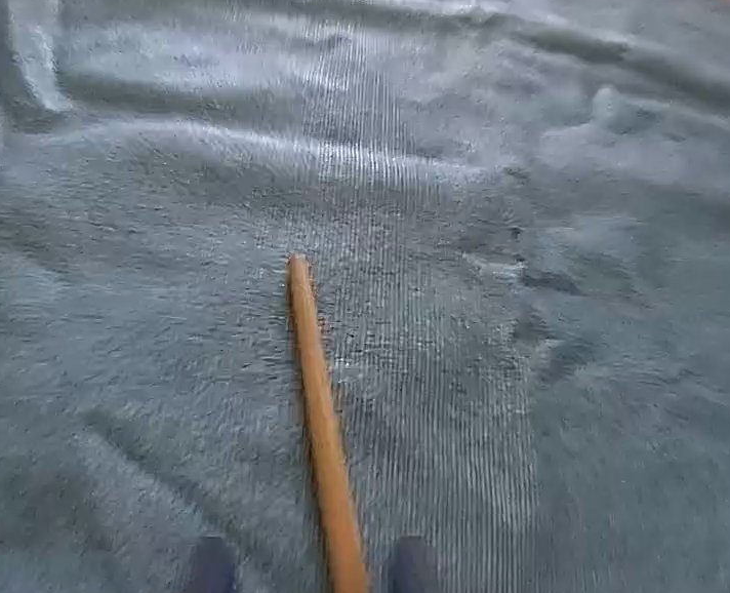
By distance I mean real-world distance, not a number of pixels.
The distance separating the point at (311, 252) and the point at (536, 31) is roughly 18.9 centimeters.
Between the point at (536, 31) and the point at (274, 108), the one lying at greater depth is the point at (536, 31).
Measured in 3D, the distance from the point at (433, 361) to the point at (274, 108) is 10.6 centimeters.
